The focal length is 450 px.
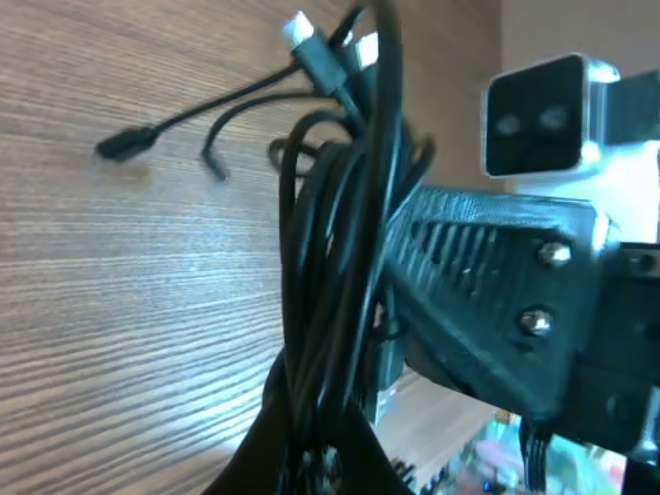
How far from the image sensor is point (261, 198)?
352 mm

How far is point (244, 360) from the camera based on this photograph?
1.105 ft

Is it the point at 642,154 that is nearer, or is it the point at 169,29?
the point at 642,154

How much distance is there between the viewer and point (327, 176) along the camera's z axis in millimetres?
98

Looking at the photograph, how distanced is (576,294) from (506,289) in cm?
2.1

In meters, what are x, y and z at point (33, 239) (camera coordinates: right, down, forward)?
(-0.155, -0.004, 0.226)

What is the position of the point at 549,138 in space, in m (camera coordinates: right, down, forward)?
(0.081, -0.041, 0.168)

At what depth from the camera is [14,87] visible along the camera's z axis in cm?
21.9

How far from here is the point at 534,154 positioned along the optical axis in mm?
172

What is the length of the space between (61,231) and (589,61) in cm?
25.6

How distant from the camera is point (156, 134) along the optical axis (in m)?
0.280

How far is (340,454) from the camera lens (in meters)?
0.064

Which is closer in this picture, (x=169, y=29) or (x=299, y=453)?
(x=299, y=453)

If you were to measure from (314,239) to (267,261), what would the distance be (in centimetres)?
26.4

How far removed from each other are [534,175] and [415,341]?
3.37 inches

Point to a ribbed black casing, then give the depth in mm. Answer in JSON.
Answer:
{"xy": [477, 261], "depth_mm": 123}

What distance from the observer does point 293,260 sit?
0.319ft

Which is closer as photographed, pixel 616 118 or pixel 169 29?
pixel 616 118
